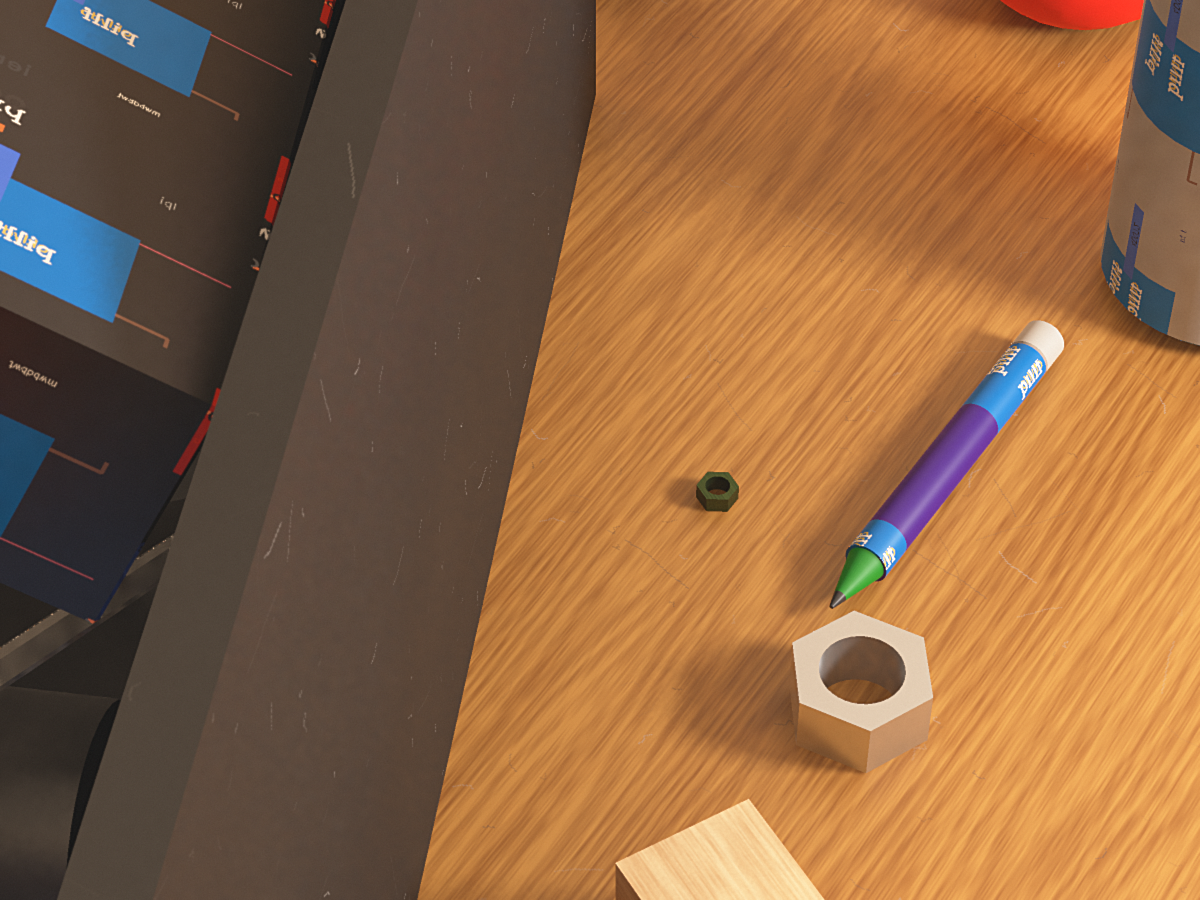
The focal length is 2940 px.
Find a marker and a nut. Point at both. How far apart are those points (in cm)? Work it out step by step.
Marker: at (948, 459), depth: about 76.1 cm
Nut: at (865, 660), depth: about 72.1 cm
Gap in the image plane: about 5.5 cm
Depth gap = 76.1 - 72.1 = 4.0 cm
Straight-line distance = sqrt(gap in the image plane^2 + depth gap^2) = sqrt(5.5^2 + 4.0^2) = 6.8 cm
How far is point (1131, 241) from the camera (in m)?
0.79
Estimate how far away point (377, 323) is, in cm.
55.2
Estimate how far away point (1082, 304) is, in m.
0.82
